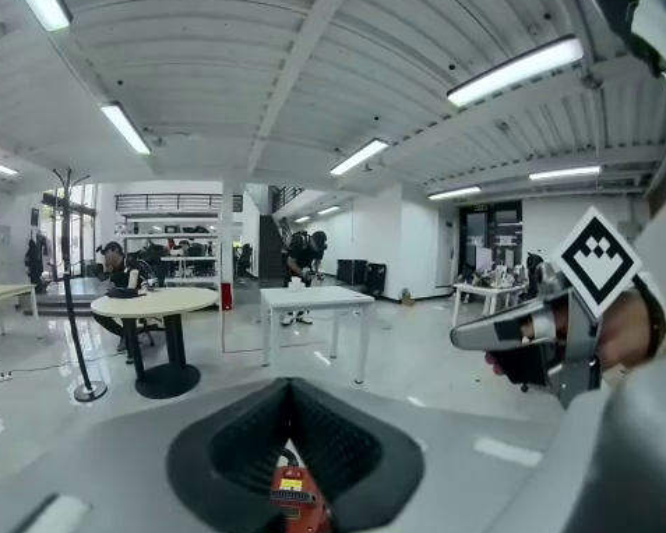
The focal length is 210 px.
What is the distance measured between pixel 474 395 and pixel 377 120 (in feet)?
10.069

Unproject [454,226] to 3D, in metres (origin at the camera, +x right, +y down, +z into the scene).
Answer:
(3.462, -1.145, 5.800)

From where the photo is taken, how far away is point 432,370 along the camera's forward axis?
185.7 cm

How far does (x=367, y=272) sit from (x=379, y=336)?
2.569 m

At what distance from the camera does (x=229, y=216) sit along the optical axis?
366.8 cm

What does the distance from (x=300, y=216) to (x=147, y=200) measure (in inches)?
195.17

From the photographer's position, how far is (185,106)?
5.695 feet

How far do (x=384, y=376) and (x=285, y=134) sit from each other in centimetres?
320.0

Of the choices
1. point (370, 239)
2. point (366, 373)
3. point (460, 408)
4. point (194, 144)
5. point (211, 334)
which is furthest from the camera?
point (370, 239)

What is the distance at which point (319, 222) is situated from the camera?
6944 mm

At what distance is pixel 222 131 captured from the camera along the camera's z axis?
2412mm

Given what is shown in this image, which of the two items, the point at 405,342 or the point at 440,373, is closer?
the point at 440,373

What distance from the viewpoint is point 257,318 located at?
10.094 feet

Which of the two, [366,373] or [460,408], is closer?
[460,408]

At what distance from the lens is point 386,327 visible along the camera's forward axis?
3062 mm

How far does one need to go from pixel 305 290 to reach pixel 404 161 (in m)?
3.201

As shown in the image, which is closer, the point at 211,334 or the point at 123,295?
the point at 123,295

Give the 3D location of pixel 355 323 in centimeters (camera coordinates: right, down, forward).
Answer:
(35.4, 85.7, 318.4)

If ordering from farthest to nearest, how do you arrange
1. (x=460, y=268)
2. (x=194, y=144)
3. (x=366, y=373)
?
(x=460, y=268) → (x=194, y=144) → (x=366, y=373)

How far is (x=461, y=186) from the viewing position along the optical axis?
4171 mm

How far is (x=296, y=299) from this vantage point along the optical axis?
1426mm

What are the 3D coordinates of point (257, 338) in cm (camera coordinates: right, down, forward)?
(-89.4, 87.3, 234.1)

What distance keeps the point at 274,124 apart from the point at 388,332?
124.87 inches
